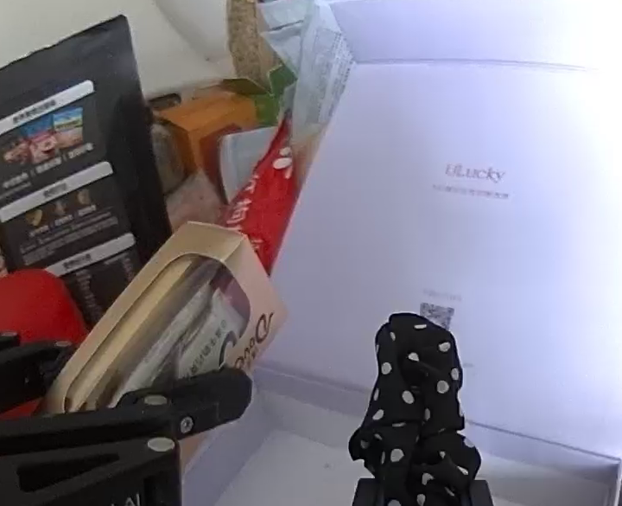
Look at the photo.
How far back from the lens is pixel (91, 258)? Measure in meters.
Close to 0.331 meters.
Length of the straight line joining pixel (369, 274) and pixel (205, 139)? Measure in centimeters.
About 29.0 centimeters apart.
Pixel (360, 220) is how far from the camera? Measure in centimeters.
Maybe 31.4 centimeters.
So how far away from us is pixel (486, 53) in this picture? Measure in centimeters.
31.2 centimeters.
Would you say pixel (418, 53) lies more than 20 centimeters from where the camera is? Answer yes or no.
Yes
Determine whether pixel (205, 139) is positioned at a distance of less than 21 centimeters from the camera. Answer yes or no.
No
